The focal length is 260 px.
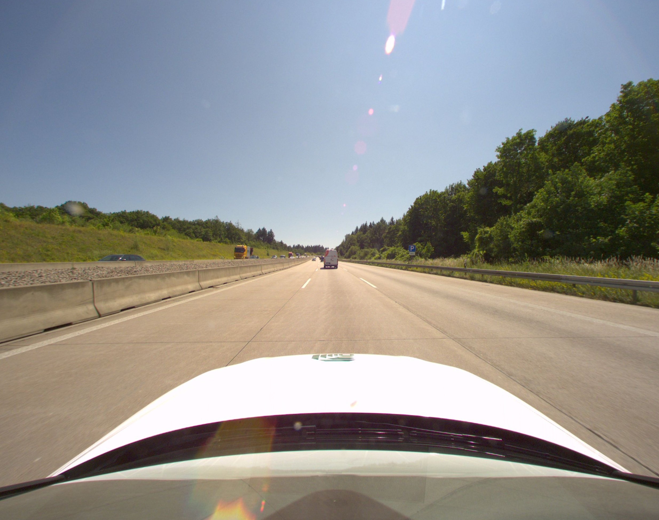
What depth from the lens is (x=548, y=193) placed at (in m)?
20.5

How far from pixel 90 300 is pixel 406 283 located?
43.5 feet

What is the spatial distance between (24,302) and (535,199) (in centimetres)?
2964

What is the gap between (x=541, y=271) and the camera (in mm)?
13836

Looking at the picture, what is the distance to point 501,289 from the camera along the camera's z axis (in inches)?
468

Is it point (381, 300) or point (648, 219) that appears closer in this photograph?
point (381, 300)

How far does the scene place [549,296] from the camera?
31.2 feet

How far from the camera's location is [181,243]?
64.6 metres

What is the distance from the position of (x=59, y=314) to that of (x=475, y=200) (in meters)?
53.6

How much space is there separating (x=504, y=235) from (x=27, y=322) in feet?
100

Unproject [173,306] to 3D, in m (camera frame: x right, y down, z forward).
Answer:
(-5.10, 1.51, 8.51)

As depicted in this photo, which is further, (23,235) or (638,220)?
(23,235)

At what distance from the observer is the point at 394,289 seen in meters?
12.2

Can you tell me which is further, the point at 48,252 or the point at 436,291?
the point at 48,252

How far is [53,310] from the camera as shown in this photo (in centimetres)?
596

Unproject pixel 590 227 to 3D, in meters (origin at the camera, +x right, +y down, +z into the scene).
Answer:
(18.41, -2.27, 18.21)

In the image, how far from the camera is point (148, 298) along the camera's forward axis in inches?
357

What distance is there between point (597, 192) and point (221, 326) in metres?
26.8

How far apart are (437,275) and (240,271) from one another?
50.1 feet

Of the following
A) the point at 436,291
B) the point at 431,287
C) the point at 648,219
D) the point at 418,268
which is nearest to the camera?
the point at 436,291

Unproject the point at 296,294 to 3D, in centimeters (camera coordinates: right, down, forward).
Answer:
(-140, 144, 1116)

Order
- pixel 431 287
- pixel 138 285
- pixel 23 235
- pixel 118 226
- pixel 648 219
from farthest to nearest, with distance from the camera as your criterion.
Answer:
pixel 118 226 → pixel 23 235 → pixel 648 219 → pixel 431 287 → pixel 138 285

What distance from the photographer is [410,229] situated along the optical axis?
73.8m
